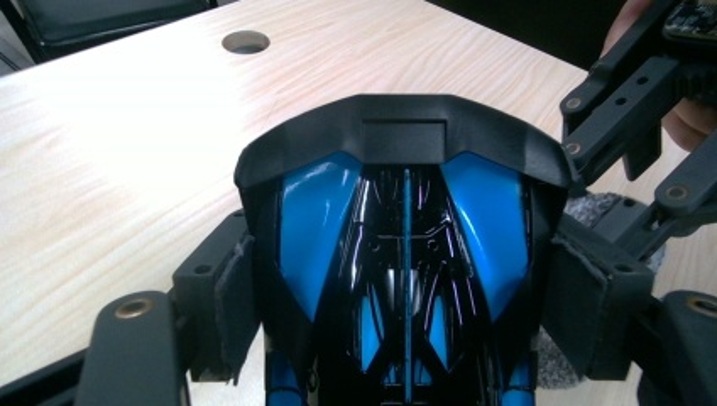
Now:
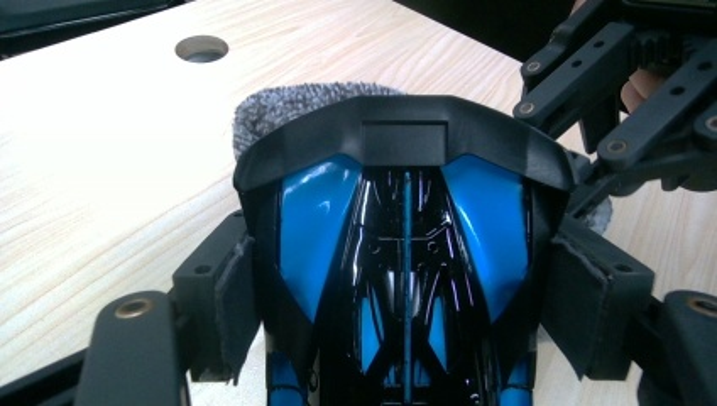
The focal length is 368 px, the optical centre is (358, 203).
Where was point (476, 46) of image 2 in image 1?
[501, 39]
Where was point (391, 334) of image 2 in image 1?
moved
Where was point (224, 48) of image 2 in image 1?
[265, 42]
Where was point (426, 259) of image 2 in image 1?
moved
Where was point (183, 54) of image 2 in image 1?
[229, 47]
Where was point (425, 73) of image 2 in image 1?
[452, 63]
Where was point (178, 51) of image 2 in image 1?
[225, 44]
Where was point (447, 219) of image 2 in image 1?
moved
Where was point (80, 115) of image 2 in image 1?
[141, 99]
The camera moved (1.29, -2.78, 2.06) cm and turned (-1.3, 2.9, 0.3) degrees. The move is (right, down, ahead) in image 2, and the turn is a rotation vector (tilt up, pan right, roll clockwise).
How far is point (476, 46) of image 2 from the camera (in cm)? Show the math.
Match in image 1: (501, 39)
Lens distortion: small
Without the rotation = (501, 39) rotated by (1.3, -2.9, -0.3) degrees = (480, 31)
Shift in y = 31 - 46 = -15 px
Pixels from centre = 31 - 203 = -172 px
Depth = (focal length · move down - pixels from centre · move ahead) / shift = (368 · (-2.78) - (-172) · 2.06) / (-15) = (-1023.04 - (-354.32)) / (-15) = -668.72 / (-15) = 44.6 cm
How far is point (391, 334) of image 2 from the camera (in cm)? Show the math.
Match in image 1: it moved, so can't triangulate
Estimated depth ≈ 7.2 cm
